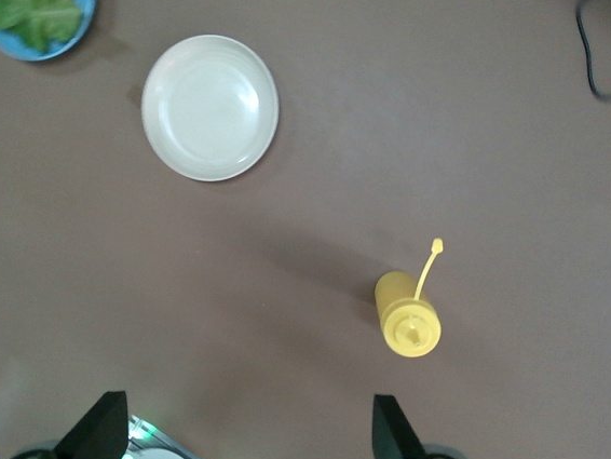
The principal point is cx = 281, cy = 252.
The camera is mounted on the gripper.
<question>With axes x right, y down, z forward, give the vector in inches that goes from the camera to the yellow squeeze bottle.</question>
<answer>[5.5, 2.8, 17.9]</answer>
